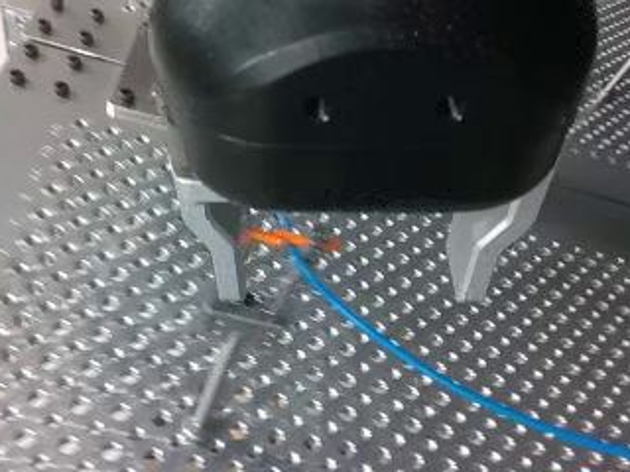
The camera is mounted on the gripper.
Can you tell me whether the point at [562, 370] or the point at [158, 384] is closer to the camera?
point at [158, 384]
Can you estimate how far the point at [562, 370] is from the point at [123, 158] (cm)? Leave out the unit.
32
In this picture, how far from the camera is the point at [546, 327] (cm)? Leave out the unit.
42
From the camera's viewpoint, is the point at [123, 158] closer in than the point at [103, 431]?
No.
